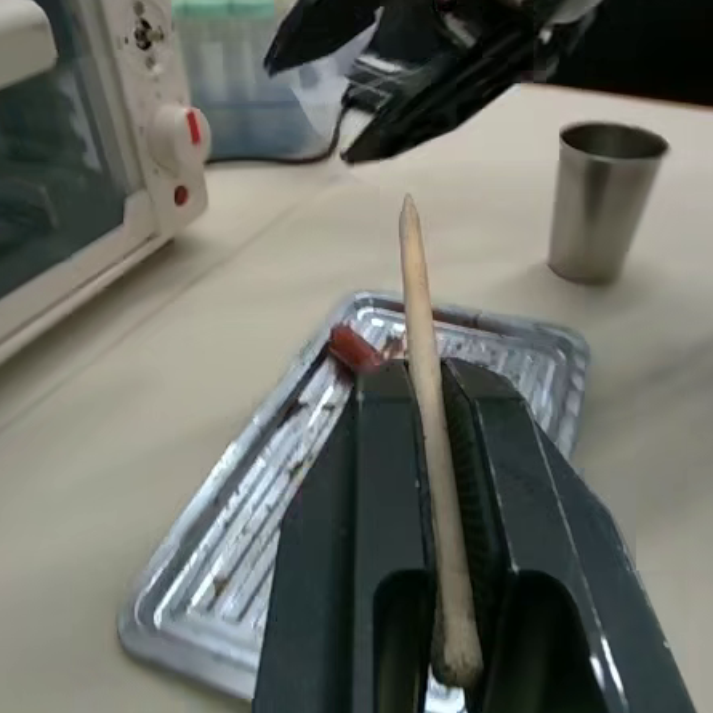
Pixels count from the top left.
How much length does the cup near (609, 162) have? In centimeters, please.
Taking its longest dimension, the cup near (609, 162) measures about 9.8cm.
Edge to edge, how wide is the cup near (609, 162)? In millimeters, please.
Side to side, the width of the cup near (609, 162) is about 49mm.
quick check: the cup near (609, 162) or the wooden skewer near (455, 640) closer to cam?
Comparing how far the cup near (609, 162) and the wooden skewer near (455, 640) are from the camera, the nearer is the wooden skewer.
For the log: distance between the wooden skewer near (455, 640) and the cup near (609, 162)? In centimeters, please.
The estimated distance from the cup near (609, 162) to the wooden skewer near (455, 640) is 33.1cm.
